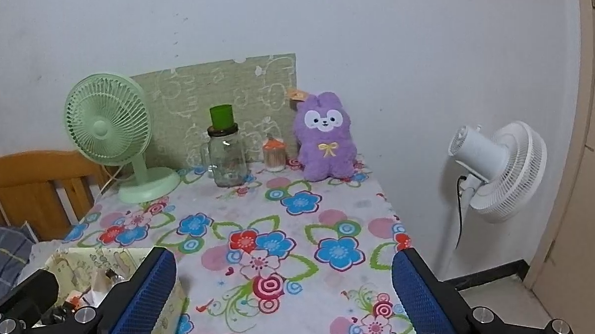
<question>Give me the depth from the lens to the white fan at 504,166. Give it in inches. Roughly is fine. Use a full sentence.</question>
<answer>The white fan at 504,166 sits 25 inches from the camera.</answer>
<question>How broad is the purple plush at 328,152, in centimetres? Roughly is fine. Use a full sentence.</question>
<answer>The purple plush at 328,152 has a width of 12 centimetres.</answer>
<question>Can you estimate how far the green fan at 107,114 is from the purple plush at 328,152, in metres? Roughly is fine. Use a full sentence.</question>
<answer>The direct distance between the purple plush at 328,152 and the green fan at 107,114 works out to 0.49 metres.</answer>
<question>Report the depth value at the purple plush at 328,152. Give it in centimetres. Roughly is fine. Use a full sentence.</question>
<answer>The range from the camera to the purple plush at 328,152 is 69 centimetres.</answer>
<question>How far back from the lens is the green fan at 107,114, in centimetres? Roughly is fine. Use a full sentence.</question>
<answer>From the viewpoint of this photo, the green fan at 107,114 is 55 centimetres away.</answer>
